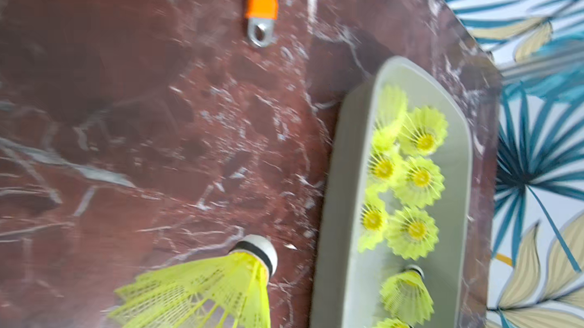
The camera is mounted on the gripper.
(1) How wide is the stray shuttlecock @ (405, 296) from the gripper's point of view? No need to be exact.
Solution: 2 inches
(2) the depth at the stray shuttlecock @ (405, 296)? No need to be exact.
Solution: 15 inches
